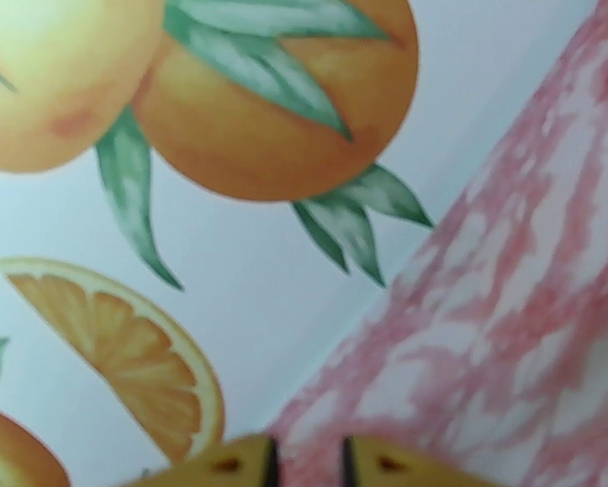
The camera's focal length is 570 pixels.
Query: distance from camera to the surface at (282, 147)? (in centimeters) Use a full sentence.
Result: The surface at (282, 147) has a depth from the camera of 51 centimeters.
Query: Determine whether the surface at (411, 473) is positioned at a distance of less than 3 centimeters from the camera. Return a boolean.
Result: False
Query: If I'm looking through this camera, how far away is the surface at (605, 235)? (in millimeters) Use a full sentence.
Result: The surface at (605, 235) appears at a camera distance of 321 millimeters.
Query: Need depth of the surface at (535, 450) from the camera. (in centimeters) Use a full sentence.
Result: The camera is separated from the surface at (535, 450) by 29 centimeters.
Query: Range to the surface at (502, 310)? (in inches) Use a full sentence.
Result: Looking through the camera, the surface at (502, 310) is about 15 inches away.
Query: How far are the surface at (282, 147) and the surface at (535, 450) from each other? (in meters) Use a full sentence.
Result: distance from the surface at (282, 147) to the surface at (535, 450) is roughly 0.34 meters
